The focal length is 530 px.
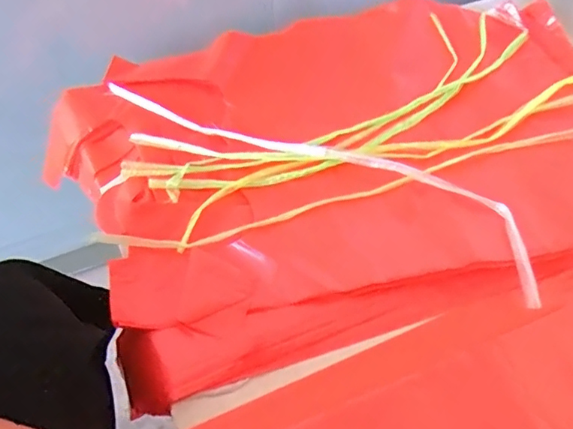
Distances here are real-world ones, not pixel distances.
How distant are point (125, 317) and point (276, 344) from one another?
0.125 metres

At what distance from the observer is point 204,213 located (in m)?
0.482

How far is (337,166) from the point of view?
0.513m

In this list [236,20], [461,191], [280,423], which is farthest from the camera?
[236,20]

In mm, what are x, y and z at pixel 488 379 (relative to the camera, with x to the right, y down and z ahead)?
(165, 134, 428)

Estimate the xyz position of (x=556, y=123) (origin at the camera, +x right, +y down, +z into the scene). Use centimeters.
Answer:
(27.8, -9.4, 54.0)

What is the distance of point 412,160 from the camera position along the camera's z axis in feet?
1.712

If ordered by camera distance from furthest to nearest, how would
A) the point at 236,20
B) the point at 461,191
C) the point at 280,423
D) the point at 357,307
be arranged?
the point at 236,20, the point at 461,191, the point at 357,307, the point at 280,423

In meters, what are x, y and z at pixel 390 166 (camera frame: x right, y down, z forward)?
(0.101, -0.047, 0.514)

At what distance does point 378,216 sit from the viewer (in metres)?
0.484

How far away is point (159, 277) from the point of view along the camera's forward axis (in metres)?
0.444

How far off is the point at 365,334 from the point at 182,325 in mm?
154

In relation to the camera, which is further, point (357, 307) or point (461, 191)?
point (461, 191)

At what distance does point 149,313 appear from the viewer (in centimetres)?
43.1

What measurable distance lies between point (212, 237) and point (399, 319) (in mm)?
180

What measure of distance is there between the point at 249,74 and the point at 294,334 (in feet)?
0.944

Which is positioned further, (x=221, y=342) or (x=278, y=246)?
(x=278, y=246)

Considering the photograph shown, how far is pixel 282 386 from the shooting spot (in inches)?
16.88

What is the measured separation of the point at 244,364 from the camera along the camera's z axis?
42.7 cm

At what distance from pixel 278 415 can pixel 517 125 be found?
371 mm

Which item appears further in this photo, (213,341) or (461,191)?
(461,191)

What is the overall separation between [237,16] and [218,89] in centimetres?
14.2

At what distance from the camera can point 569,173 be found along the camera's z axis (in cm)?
52.3
